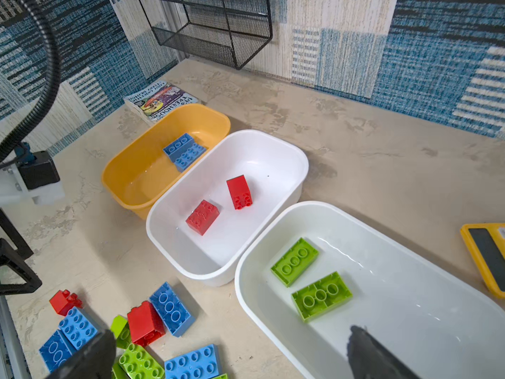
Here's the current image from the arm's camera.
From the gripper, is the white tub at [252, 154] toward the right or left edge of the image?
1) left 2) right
2) right
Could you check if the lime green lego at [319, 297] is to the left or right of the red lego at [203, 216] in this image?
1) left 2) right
2) right
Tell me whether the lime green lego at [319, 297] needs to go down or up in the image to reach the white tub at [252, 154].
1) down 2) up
2) up
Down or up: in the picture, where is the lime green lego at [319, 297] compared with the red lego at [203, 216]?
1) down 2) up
1) down
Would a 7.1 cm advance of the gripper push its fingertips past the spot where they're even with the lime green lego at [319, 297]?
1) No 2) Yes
1) No
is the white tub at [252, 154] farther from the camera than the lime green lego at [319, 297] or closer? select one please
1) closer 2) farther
2) farther
